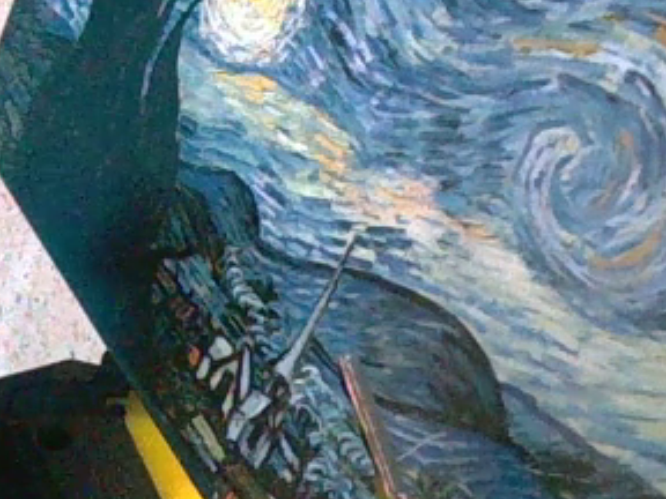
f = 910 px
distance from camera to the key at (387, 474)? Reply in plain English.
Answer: The distance between the lens and the key at (387, 474) is 9.8cm.
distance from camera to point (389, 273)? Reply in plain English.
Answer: The distance between the lens and point (389, 273) is 10.2cm.
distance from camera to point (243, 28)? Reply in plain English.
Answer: The distance between the lens and point (243, 28) is 12.4cm.
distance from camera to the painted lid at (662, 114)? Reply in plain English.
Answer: The distance between the lens and the painted lid at (662, 114) is 8.0cm.
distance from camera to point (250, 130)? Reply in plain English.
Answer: The distance between the lens and point (250, 130) is 12.2cm.
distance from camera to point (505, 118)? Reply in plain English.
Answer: The distance between the lens and point (505, 118) is 9.3cm.
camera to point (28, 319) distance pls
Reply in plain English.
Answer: The camera sees point (28, 319) at a depth of 31.8cm.
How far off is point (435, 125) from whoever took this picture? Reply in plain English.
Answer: Relative to the camera, point (435, 125) sits at a depth of 9.9cm.
